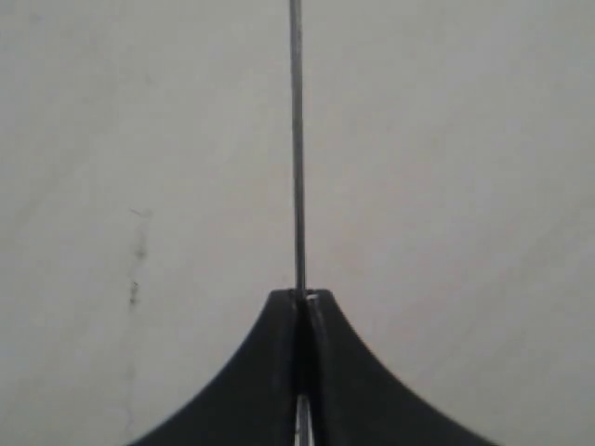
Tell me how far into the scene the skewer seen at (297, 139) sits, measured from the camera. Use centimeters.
22.6 cm
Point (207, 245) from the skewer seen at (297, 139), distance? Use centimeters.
7.3 cm
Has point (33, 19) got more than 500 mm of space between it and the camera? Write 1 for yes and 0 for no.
0
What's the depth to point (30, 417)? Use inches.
10.6 in
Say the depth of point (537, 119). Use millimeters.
218 mm
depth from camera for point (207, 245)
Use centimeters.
24.1 cm
